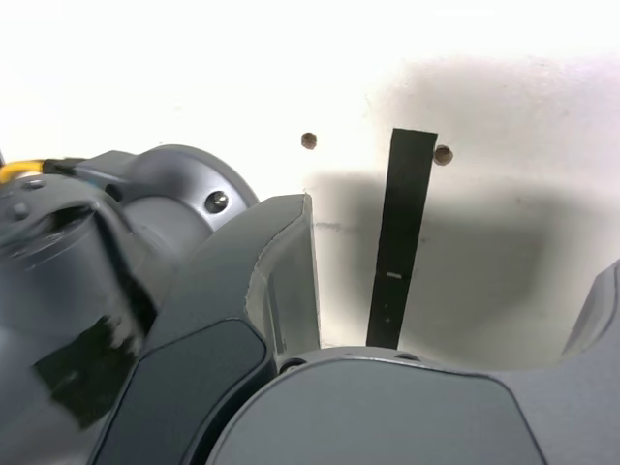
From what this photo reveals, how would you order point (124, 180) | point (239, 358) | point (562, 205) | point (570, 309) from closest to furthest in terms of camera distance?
point (239, 358) < point (562, 205) < point (570, 309) < point (124, 180)

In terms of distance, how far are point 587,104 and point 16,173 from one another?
32.7cm

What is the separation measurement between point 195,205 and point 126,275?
5.8 centimetres

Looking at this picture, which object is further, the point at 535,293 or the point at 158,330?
the point at 535,293

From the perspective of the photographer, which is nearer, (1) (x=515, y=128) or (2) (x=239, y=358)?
(2) (x=239, y=358)

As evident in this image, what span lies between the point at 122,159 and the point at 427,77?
0.576 ft

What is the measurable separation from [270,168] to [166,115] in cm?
6.7

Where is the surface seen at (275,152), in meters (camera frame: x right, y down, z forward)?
(-0.017, -0.042, 0.200)

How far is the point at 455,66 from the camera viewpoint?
0.504 ft

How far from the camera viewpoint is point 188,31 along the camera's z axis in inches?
7.23

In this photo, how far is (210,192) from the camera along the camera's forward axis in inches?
8.12

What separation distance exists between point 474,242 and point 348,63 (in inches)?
4.15

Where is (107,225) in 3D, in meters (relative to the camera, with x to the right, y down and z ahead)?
(-0.082, -0.003, 0.153)

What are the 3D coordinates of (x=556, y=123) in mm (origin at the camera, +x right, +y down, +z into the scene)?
(101, -44, 152)

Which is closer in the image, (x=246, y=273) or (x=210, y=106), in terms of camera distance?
(x=246, y=273)

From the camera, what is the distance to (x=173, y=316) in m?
0.078

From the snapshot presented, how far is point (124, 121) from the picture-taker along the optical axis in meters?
0.223

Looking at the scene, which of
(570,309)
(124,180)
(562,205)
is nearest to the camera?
(562,205)

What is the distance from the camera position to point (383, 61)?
16.2cm

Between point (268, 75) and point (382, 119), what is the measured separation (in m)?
0.058

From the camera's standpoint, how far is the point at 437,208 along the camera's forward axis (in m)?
0.186

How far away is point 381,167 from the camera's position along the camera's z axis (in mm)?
185

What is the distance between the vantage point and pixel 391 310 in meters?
0.226
